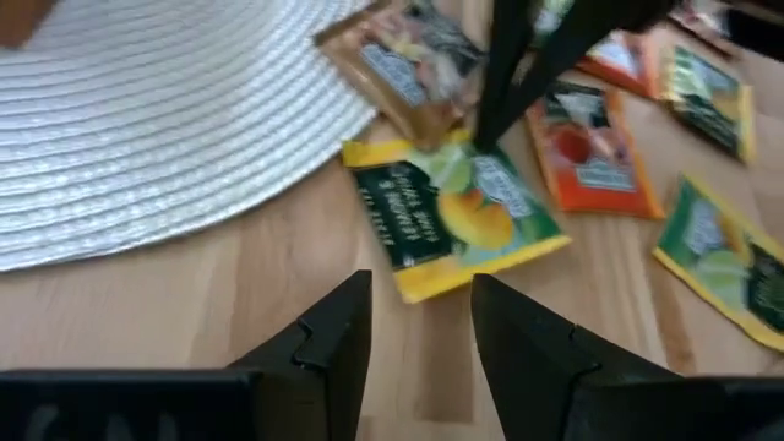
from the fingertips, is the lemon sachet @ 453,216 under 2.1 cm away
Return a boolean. False
